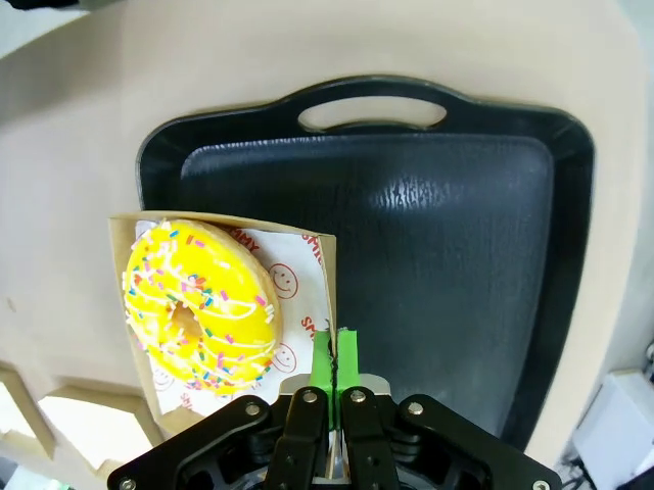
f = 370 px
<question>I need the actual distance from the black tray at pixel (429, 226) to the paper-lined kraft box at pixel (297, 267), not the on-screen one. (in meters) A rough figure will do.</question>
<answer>0.11 m or so.</answer>
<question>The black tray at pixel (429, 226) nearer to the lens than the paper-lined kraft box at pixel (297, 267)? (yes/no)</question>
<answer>no</answer>
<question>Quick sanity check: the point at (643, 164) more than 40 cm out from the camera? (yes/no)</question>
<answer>no</answer>
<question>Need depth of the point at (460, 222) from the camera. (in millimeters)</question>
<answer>Somewhere near 231 mm.</answer>
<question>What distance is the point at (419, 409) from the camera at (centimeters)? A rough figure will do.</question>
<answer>Estimated at 9 cm.</answer>
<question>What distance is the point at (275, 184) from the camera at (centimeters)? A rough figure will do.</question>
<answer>23 cm from the camera.</answer>
